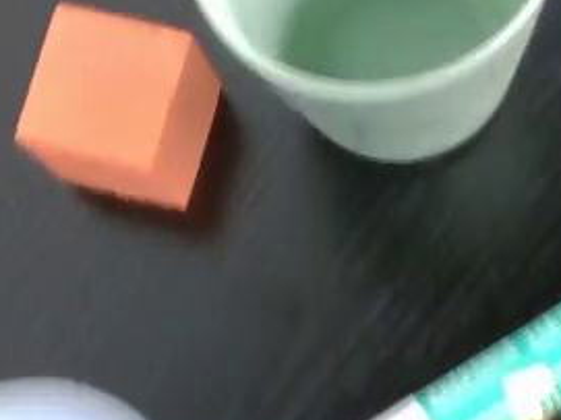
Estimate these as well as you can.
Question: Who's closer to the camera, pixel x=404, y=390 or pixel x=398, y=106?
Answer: pixel x=398, y=106

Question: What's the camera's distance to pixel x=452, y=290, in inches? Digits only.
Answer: 13.0

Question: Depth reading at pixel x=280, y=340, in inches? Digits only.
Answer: 13.2

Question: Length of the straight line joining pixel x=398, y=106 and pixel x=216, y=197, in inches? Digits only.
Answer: 4.2

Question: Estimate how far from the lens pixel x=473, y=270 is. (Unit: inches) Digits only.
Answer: 13.1

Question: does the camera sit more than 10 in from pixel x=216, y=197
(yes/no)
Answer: yes

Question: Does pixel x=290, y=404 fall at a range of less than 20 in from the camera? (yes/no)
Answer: yes

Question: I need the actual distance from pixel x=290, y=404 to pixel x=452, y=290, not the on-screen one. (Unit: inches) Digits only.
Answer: 2.1

